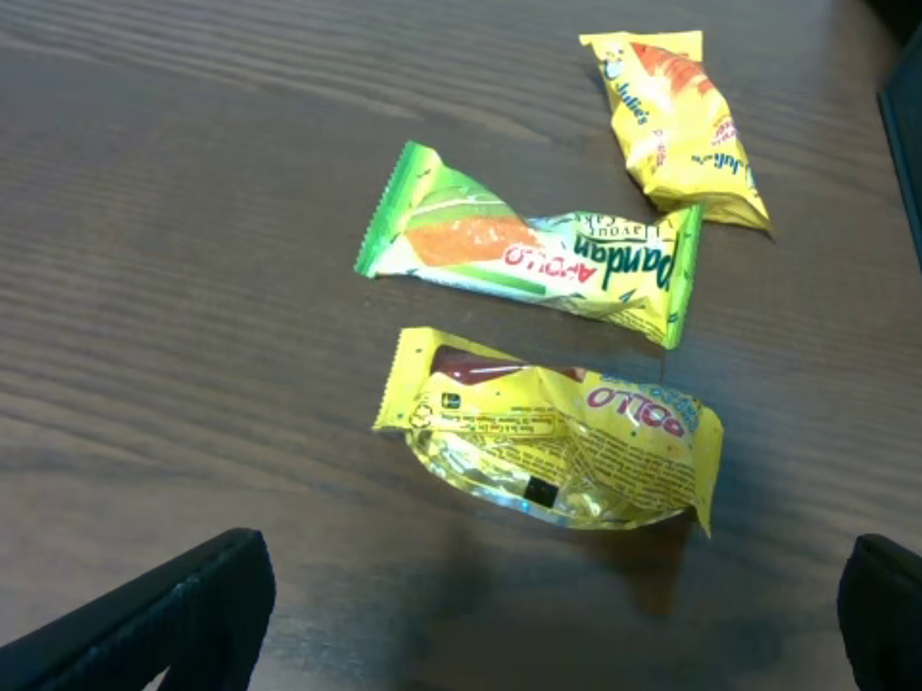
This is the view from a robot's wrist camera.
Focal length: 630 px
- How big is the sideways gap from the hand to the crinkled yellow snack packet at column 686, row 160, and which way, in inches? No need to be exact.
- Right by 2 in
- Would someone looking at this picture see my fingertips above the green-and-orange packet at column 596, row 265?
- No
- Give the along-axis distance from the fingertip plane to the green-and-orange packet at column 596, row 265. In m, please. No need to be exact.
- Around 0.14 m
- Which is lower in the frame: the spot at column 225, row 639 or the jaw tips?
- The spot at column 225, row 639
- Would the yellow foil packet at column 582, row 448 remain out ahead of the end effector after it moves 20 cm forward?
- No
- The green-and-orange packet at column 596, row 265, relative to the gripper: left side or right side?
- Right
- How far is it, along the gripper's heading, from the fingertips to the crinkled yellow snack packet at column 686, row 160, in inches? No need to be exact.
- Around 8 in
